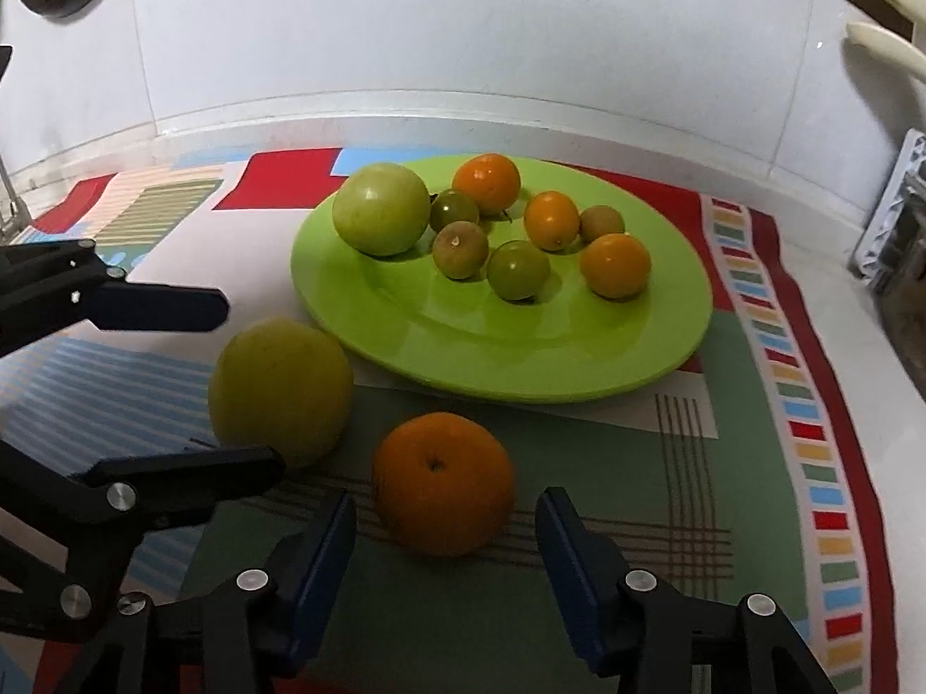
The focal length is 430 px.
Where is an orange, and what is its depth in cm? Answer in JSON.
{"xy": [445, 494], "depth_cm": 10.9}
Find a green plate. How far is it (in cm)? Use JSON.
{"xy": [570, 345], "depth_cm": 17.4}
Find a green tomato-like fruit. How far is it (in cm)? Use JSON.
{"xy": [382, 208], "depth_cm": 19.3}
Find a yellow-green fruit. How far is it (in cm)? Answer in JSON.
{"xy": [281, 386], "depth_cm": 12.0}
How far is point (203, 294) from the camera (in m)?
0.140
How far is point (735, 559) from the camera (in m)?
0.122
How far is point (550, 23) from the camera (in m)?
0.226
